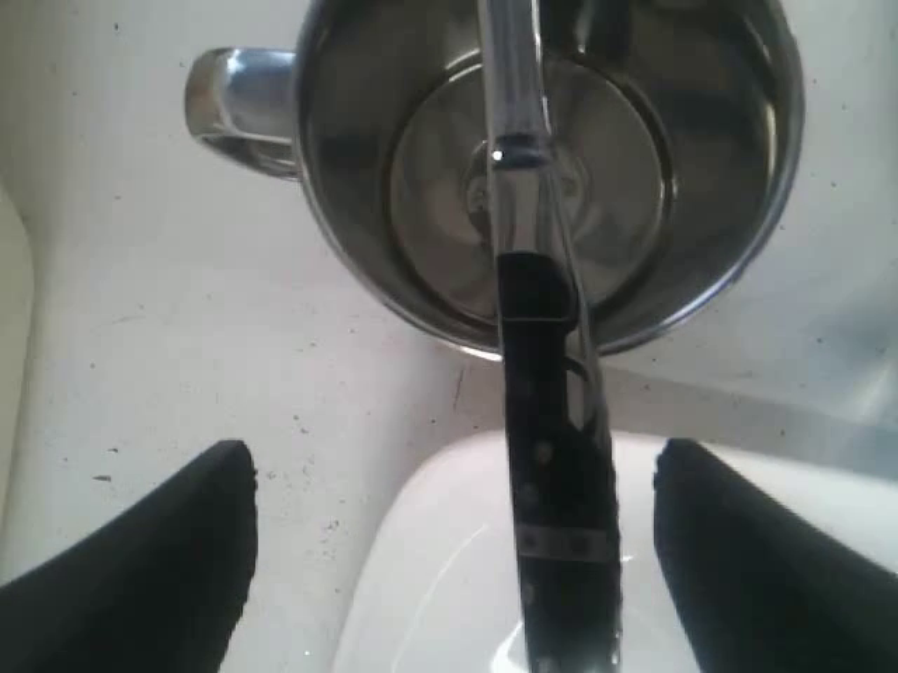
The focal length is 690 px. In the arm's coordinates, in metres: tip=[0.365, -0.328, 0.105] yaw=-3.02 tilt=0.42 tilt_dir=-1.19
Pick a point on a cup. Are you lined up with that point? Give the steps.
Cup: at (421, 182)
Where the gripper would land: (474, 450)
Error right in the image ≈ -0.017 m
Error up in the image ≈ 0.069 m
Image right, in the arm's axes = (cos(yaw), sin(yaw)) = (cos(-3.02), sin(-3.02)) = (-0.993, -0.121)
Image up, in the arm's axes = (-sin(yaw), cos(yaw)) = (0.121, -0.993)
Move = error right * image right + error up * image up = -0.017 * (-0.993, -0.121) + 0.069 * (0.121, -0.993) = (0.025, -0.066) m
New position = tip + move = (0.365, -0.328) + (0.025, -0.066) = (0.390, -0.394) m
Distance to move = sqrt(0.025^2 + (-0.066)^2) = 0.071 m
Lined up (within 0.02 m)? 0.071 >= 0.02, so no
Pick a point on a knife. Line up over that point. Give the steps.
Knife: at (550, 422)
Where the gripper would land: (474, 450)
Error right in the image ≈ 0.016 m
Error up in the image ≈ 0.013 m
Image right, in the arm's axes = (cos(yaw), sin(yaw)) = (cos(-3.02), sin(-3.02)) = (-0.993, -0.121)
Image up, in the arm's axes = (-sin(yaw), cos(yaw)) = (0.121, -0.993)
Move = error right * image right + error up * image up = 0.016 * (-0.993, -0.121) + 0.013 * (0.121, -0.993) = (-0.014, -0.015) m
New position = tip + move = (0.365, -0.328) + (-0.014, -0.015) = (0.351, -0.343) m
Distance to move = sqrt((-0.014)^2 + (-0.015)^2) = 0.021 m
Lined up before moving (within 0.02 m)? 0.021 >= 0.02, so no
